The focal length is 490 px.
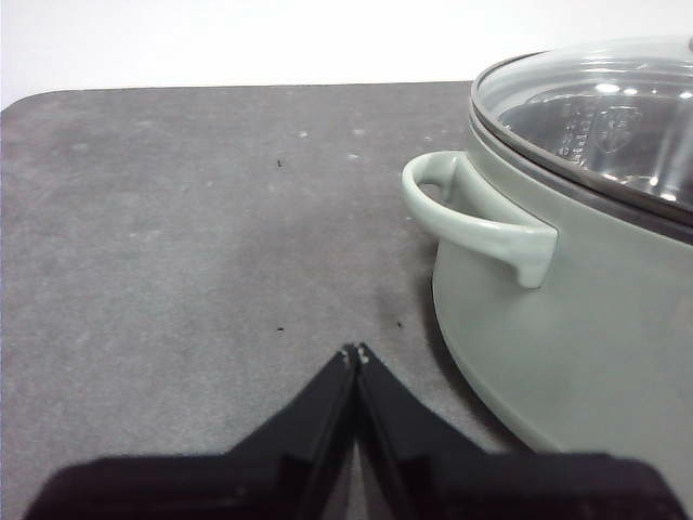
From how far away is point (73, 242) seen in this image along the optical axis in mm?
377

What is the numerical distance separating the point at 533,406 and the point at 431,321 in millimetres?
109

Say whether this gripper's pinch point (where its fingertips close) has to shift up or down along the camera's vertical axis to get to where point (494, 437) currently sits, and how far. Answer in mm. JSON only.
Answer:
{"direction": "down", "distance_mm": 60}

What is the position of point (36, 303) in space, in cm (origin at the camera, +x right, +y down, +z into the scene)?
(-20.4, 2.8, 31.7)

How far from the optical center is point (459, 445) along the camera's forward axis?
0.080 m

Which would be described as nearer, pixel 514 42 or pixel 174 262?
pixel 174 262

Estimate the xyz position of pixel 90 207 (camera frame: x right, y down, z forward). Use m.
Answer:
(-0.226, -0.046, 0.423)

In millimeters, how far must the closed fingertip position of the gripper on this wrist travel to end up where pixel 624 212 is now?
93

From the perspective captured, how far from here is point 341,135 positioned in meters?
0.572

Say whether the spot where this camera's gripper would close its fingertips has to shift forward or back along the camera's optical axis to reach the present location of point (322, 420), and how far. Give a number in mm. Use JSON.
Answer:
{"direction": "back", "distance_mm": 43}

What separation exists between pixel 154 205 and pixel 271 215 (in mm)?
103

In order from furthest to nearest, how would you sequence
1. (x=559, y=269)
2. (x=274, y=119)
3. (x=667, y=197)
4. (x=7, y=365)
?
1. (x=274, y=119)
2. (x=7, y=365)
3. (x=559, y=269)
4. (x=667, y=197)

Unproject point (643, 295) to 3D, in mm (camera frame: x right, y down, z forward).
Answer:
(90, 11, 154)

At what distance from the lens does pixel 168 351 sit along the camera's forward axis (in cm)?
28.6

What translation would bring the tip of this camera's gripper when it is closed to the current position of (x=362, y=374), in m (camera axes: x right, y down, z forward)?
(0.002, -0.001, -0.023)

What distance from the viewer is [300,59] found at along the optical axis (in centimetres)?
72.9

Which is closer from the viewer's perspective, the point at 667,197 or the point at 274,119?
the point at 667,197

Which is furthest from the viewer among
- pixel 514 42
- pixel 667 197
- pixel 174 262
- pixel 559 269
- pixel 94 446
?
pixel 514 42

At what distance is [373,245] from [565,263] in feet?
0.719

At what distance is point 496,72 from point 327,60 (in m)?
0.521

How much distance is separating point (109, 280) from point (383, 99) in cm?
47.2

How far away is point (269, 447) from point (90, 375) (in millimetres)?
232

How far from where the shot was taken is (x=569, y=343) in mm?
181

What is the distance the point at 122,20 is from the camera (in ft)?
2.186

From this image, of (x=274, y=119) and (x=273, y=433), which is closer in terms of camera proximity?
(x=273, y=433)

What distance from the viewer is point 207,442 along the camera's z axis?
237 mm

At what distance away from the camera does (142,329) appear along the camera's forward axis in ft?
0.984
